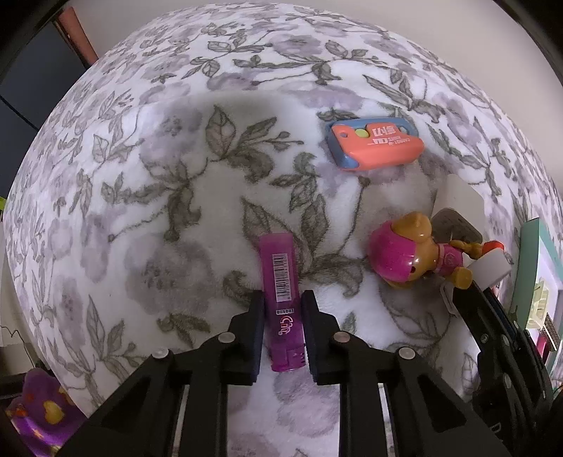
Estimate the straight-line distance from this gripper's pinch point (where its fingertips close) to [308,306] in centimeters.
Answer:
3.2

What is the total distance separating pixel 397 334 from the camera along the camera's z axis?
0.12 meters

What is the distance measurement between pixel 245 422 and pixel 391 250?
143 mm

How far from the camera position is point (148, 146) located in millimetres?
149

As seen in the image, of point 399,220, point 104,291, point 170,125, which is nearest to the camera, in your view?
point 399,220

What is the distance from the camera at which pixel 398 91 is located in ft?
0.52

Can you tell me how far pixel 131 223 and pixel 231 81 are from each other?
0.16m

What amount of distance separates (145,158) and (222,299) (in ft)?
0.44

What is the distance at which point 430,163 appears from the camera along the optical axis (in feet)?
0.47

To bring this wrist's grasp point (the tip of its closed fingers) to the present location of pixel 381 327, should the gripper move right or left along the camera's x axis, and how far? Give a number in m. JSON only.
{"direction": "right", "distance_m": 0.065}

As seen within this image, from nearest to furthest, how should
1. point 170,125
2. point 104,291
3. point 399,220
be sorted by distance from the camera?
point 399,220 → point 104,291 → point 170,125

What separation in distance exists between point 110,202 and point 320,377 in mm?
194

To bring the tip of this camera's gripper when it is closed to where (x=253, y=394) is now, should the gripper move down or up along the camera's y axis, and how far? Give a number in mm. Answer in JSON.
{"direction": "down", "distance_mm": 63}

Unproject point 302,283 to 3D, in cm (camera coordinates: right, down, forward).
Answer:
(1.3, 2.5, 12.6)

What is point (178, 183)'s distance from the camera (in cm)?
14.1

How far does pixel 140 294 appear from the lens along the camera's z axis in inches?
4.95

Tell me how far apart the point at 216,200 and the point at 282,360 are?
10.8 centimetres

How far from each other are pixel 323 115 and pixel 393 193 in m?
0.08

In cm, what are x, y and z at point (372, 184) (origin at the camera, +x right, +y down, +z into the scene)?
(6.4, -4.0, 13.8)

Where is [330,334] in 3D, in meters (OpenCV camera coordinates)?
(0.021, 0.039, 0.083)

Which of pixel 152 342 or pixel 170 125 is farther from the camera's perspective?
pixel 170 125

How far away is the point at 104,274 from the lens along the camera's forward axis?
12.9cm

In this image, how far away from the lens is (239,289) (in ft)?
0.41

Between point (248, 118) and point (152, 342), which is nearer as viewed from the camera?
point (152, 342)

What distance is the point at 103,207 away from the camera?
140mm

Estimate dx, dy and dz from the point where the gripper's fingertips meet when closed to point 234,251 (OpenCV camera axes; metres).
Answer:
(-0.028, -0.029, 0.000)
